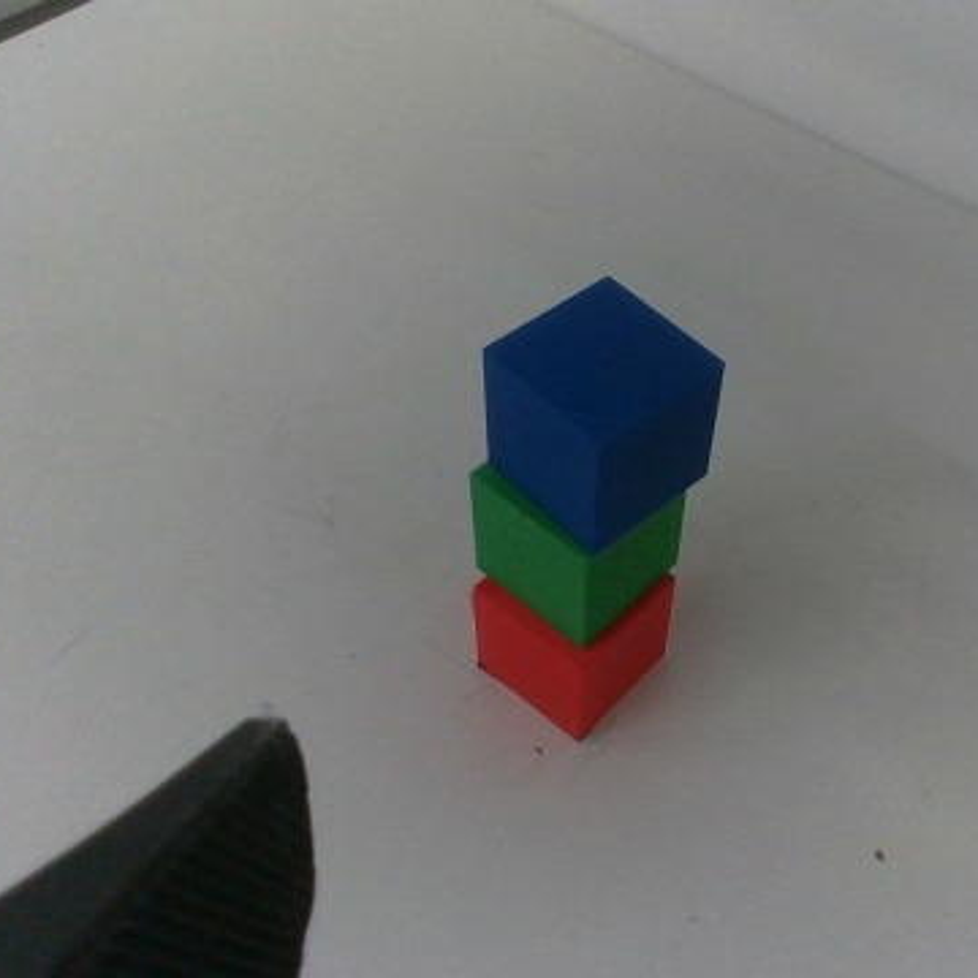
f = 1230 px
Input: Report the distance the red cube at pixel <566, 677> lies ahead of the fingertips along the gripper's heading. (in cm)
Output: 26.1 centimetres
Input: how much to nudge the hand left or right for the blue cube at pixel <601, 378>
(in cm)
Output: 1.2 centimetres left
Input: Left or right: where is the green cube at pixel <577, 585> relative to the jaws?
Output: left
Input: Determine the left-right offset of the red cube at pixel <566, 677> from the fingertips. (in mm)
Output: 25 millimetres left
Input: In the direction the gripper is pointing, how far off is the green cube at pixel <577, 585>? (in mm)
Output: 236 millimetres
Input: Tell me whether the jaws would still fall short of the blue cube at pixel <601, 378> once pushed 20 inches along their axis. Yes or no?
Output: no
